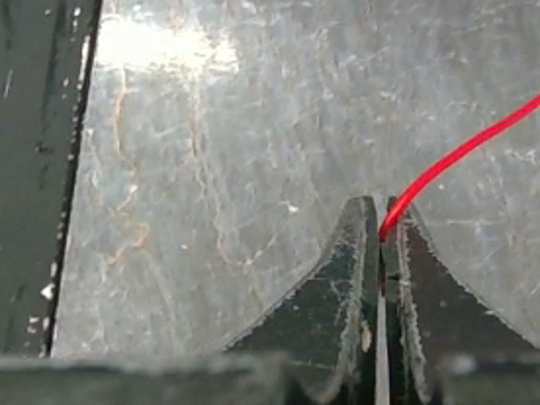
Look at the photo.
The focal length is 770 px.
the surface at (59, 200) depth (centimeters):
45.1
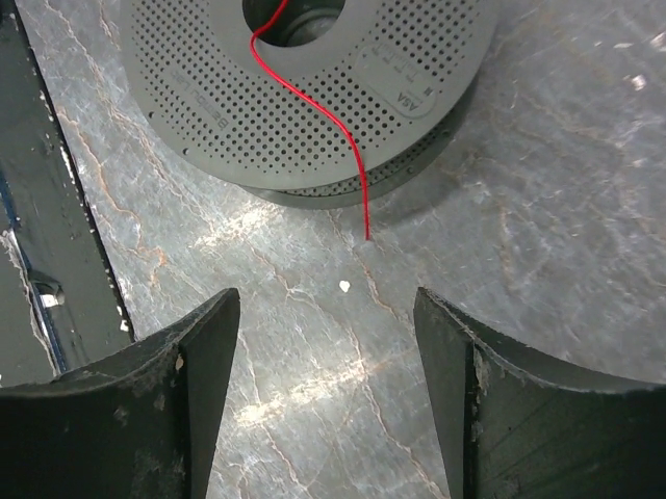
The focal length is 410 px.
the surface at (591, 193) depth (centimeters):
22.9
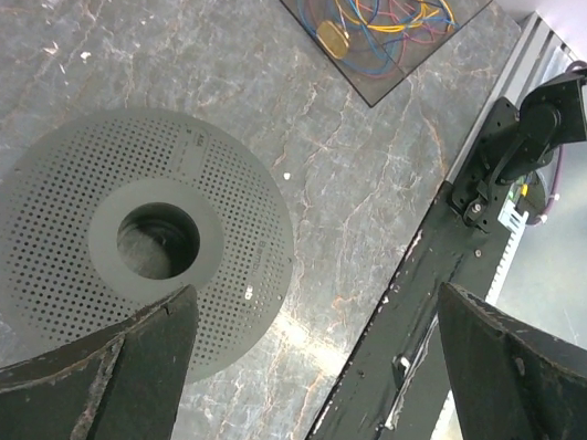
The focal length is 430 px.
the surface at (176, 20) depth (centimeters):
43.3
